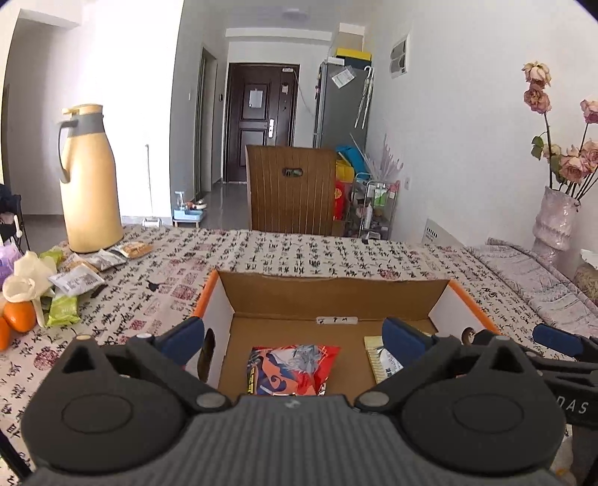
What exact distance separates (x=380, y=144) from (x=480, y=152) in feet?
4.908

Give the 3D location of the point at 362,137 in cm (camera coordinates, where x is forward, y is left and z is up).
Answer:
(280.2, -74.1, 122.6)

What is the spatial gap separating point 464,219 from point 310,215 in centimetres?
73.5

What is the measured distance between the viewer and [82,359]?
68mm

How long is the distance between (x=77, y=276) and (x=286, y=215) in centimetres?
90.3

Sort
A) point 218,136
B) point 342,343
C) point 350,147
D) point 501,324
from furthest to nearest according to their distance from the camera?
1. point 218,136
2. point 350,147
3. point 501,324
4. point 342,343

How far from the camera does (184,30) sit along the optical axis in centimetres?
197.7

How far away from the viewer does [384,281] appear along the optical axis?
0.348m

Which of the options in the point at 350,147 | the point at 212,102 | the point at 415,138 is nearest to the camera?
the point at 415,138

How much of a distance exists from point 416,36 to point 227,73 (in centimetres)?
342.0

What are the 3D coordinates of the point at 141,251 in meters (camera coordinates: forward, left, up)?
(0.492, 0.300, -0.001)

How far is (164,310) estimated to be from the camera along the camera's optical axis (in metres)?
0.355

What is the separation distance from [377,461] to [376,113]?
2.900 metres

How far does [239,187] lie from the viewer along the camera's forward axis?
13.755 feet

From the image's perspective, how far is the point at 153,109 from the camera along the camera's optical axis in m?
2.167

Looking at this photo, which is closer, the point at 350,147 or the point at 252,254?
the point at 252,254

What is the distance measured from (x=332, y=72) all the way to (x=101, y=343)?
3.045m

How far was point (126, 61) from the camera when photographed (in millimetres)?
1903

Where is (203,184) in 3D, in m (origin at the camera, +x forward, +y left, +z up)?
(3.656, 1.251, 0.915)

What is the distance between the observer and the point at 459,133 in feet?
3.762

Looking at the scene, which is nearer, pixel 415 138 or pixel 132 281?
pixel 132 281

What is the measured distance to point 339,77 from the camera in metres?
2.510

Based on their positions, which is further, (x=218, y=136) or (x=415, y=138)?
(x=218, y=136)
